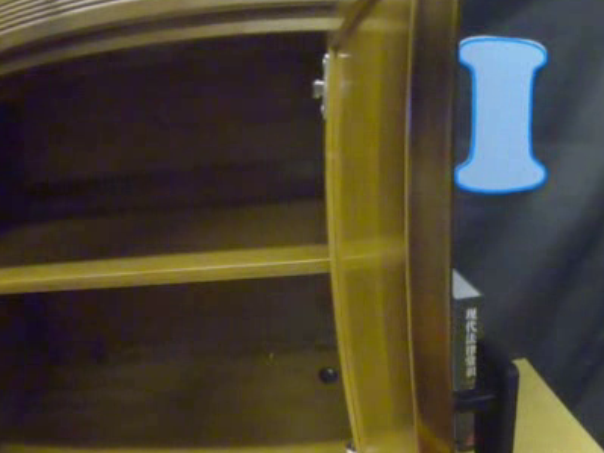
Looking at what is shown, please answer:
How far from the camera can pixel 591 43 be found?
0.687 meters

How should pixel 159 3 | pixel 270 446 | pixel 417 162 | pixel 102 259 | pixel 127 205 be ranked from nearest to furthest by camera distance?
pixel 417 162
pixel 159 3
pixel 102 259
pixel 270 446
pixel 127 205

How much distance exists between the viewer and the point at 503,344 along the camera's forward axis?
32.75 inches

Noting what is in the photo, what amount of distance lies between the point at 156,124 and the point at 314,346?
0.456m

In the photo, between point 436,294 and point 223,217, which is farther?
point 223,217

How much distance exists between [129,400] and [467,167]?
26.54 inches

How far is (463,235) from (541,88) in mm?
319

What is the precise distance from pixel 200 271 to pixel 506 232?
590 mm

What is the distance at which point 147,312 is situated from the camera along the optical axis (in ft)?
2.506

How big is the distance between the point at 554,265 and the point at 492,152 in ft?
0.866

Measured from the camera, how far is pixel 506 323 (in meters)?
0.818

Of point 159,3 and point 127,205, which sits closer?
point 159,3

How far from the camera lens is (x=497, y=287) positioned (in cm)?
80.1

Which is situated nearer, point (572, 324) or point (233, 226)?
point (233, 226)

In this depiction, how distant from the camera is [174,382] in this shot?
0.705 meters

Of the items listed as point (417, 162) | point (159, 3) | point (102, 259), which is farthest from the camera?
point (102, 259)

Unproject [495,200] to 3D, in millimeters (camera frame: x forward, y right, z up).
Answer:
(769, 323, 52)

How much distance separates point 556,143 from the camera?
736 millimetres

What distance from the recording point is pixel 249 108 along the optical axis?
651 mm

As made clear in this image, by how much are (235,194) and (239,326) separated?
24.0 centimetres

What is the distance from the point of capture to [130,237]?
50.0 centimetres

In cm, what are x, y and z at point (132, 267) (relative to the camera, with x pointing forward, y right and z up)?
(40.3, -15.0, -3.4)

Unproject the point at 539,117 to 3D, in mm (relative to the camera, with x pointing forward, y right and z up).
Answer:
(728, 384, 218)
